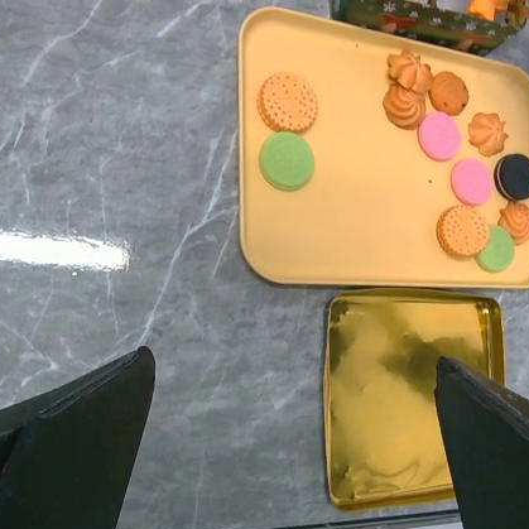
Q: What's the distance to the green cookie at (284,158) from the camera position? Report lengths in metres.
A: 0.387
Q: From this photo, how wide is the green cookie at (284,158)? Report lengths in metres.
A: 0.044
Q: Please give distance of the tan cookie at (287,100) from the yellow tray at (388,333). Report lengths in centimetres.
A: 20.6
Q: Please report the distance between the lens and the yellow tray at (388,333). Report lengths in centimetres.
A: 42.0
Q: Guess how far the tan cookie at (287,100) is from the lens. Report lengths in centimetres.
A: 38.7
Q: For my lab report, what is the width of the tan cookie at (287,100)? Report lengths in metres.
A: 0.048
